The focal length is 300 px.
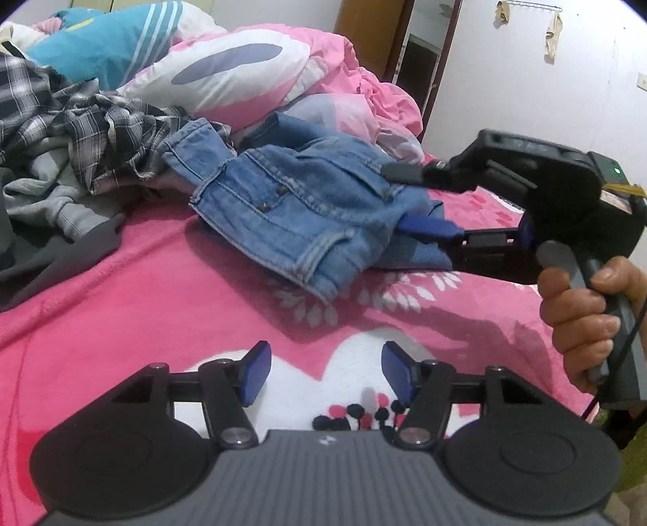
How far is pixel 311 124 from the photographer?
35.9 centimetres

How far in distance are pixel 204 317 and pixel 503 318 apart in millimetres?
268

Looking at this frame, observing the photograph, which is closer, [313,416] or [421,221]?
[313,416]

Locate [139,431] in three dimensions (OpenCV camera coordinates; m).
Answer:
(-0.043, 0.036, 0.052)

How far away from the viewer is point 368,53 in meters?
2.005

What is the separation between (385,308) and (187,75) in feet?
1.535

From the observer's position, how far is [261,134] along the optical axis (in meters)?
0.390

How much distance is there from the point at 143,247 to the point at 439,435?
25.9 cm

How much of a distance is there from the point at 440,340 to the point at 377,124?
21.69 inches

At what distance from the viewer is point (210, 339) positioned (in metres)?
0.173

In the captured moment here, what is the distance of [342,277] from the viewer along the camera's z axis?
21.4 centimetres

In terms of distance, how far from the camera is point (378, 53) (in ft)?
6.781

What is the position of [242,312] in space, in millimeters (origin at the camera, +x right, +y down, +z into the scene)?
(-58, 26, 199)

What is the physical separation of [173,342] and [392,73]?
2.874 metres

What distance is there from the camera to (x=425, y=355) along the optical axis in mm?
200

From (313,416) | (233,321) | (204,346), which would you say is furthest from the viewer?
(233,321)

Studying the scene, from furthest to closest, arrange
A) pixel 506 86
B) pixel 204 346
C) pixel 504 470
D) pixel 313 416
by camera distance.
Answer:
pixel 506 86
pixel 204 346
pixel 313 416
pixel 504 470

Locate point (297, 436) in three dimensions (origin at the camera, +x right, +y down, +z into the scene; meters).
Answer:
(-0.006, 0.035, 0.059)

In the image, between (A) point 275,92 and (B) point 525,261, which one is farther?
(A) point 275,92

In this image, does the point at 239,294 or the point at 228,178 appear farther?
the point at 228,178

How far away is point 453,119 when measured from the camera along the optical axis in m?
1.690

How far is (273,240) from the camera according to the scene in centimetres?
23.0

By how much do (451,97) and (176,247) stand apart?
211.3 cm
